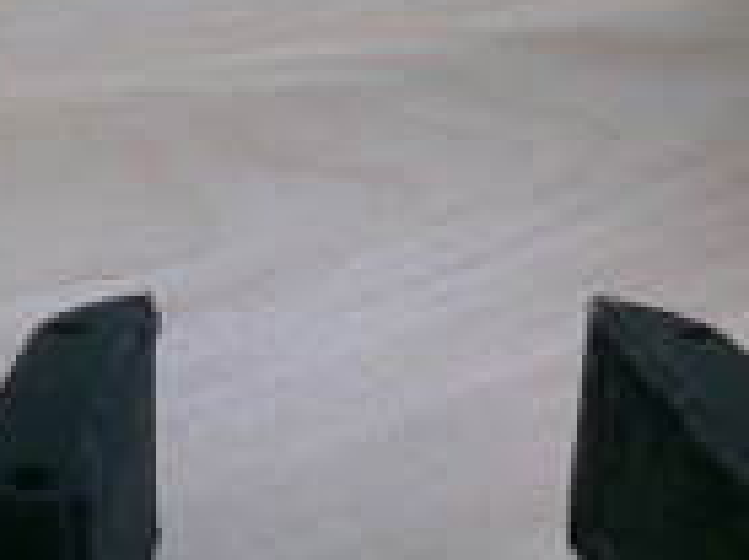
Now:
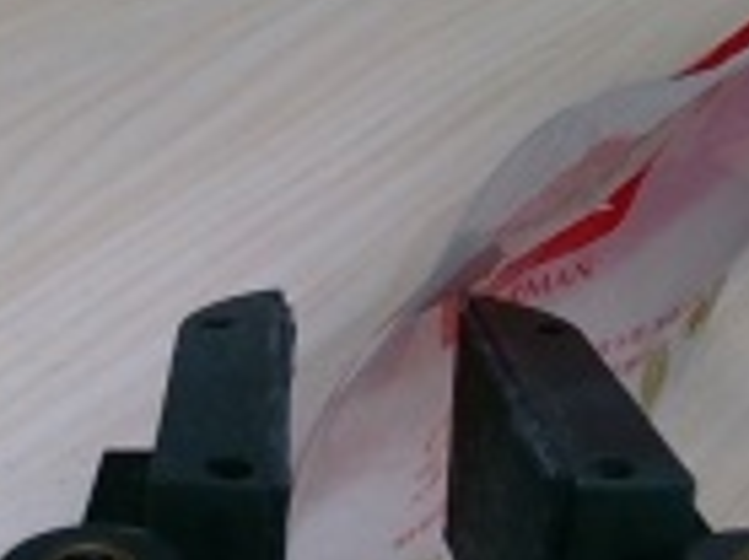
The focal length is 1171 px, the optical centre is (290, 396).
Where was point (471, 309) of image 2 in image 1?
on the gripper
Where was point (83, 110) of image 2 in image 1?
out of view
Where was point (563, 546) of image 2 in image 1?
on the gripper
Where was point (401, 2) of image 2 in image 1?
out of view
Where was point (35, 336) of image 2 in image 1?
out of view
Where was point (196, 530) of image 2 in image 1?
on the gripper
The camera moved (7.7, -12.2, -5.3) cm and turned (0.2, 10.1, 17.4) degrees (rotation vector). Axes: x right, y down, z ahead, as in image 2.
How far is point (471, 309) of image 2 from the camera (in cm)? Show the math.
In image 1: it moves with the camera, so can't triangulate
Depth ≈ 11.5 cm
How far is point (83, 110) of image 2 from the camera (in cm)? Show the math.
In image 1: out of view, so can't triangulate
Depth ≈ 35.3 cm
